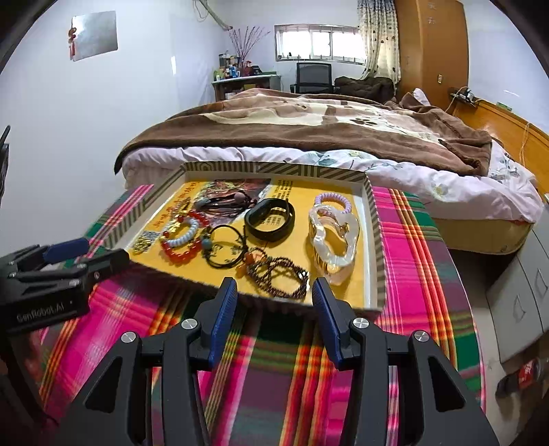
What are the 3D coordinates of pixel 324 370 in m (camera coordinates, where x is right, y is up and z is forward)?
(0.041, -0.111, 0.137)

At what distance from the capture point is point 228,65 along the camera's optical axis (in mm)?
2036

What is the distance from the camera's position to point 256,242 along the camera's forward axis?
24.3 centimetres

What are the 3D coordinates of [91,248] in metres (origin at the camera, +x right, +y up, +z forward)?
(-0.302, -0.030, 0.254)

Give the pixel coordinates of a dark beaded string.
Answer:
(278, 274)

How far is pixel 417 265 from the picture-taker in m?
0.203

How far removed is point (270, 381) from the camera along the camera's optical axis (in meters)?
0.134

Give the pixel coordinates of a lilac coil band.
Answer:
(334,198)

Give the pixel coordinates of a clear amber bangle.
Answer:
(335,237)

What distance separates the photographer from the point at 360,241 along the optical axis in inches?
9.28

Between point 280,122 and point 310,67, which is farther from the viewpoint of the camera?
point 310,67

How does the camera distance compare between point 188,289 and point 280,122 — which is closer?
point 188,289

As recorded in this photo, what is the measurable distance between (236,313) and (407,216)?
0.876 feet

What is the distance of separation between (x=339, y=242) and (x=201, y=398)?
21.2 cm

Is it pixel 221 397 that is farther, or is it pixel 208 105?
pixel 208 105

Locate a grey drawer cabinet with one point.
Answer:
(522, 302)

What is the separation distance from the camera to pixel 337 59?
188.9cm

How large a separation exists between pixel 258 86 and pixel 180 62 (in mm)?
1013

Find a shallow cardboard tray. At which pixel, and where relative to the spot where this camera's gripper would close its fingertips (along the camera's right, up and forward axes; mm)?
[374,254], offset (104, 12, 71)

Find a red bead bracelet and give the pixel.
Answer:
[182,256]

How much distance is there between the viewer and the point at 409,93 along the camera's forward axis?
4.042 ft

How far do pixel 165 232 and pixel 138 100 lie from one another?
1.626 metres

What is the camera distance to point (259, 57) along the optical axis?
2.028 meters
